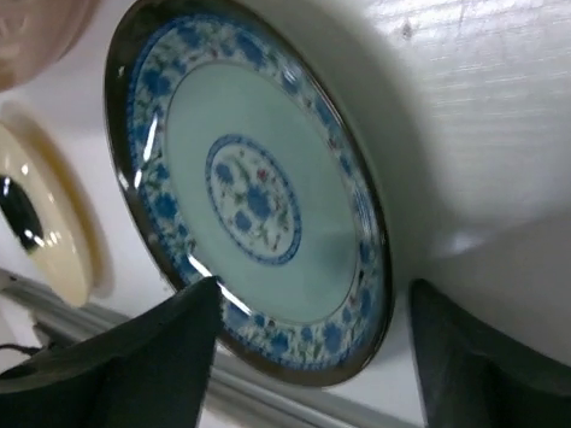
Question: What's the sideways correction so the jaws line up with the dish rack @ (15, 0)?
Answer: Left: 107 mm.

Question: Give me the depth of the dish rack.
Answer: 165 mm.

Question: Which way is the patterned teal plate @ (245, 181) from the gripper, left or right?
Answer: Left.

Question: How far ahead, along the approach direction, is the patterned teal plate from the gripper fingers?
Answer: 49 mm.

